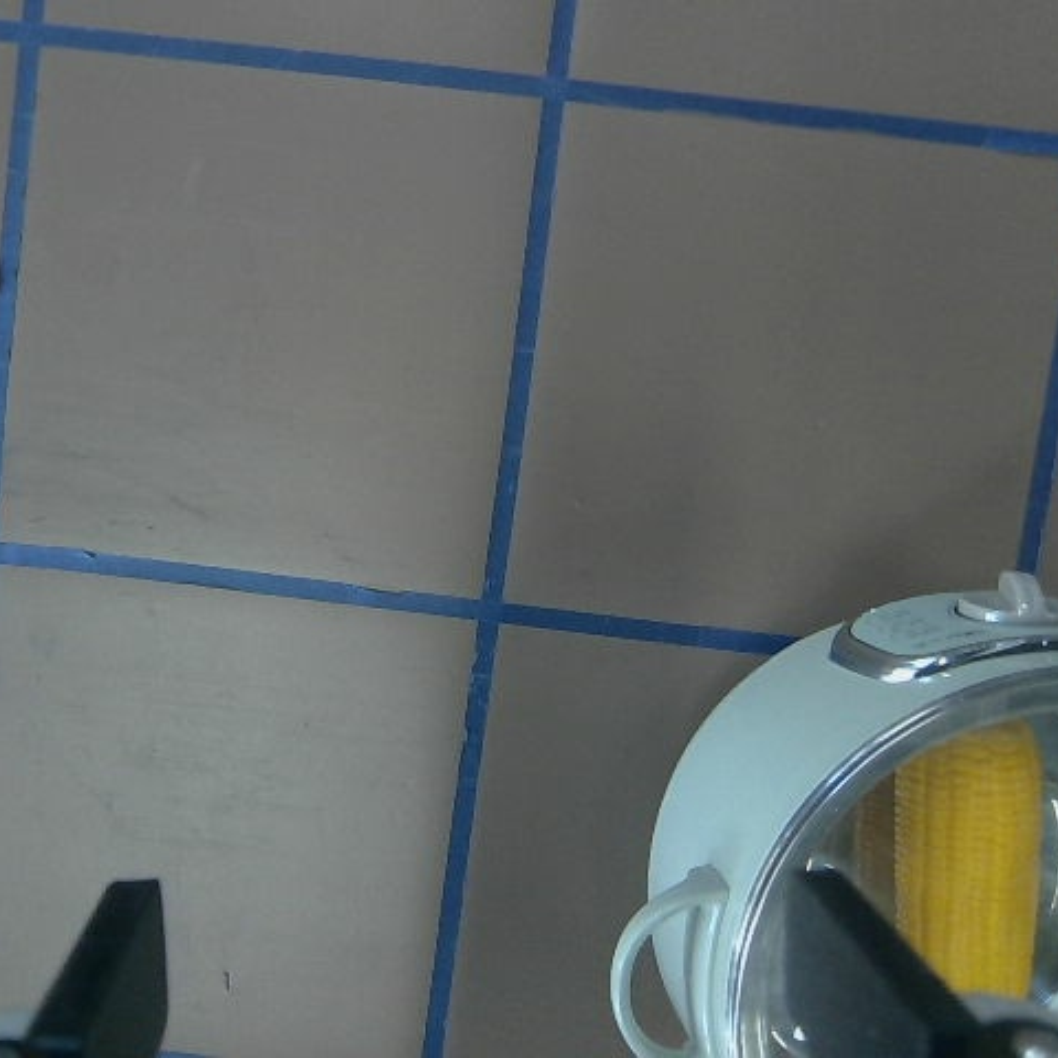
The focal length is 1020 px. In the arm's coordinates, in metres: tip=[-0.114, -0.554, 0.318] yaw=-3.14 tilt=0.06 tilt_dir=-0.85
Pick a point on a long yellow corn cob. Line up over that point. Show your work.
Long yellow corn cob: at (966, 794)
Where the gripper would land: (443, 616)
Error right in the picture ~ 0.195 m
Error up in the picture ~ -0.056 m
Picture right, in the arm's axes = (cos(yaw), sin(yaw)) = (cos(-3.14), sin(-3.14)) = (-1.000, -0.002)
Picture up, in the arm's axes = (-sin(yaw), cos(yaw)) = (0.002, -1.000)
Move = error right * picture right + error up * picture up = 0.195 * (-1.000, -0.002) + (-0.056) * (0.002, -1.000) = (-0.195, 0.056) m
Goal = tip + move = (-0.114, -0.554) + (-0.195, 0.056) = (-0.309, -0.498) m
Distance to move = sqrt((-0.195)**2 + 0.056**2) = 0.203 m
Lined up to begin with (within 0.02 m)? 0.203 >= 0.02, so no
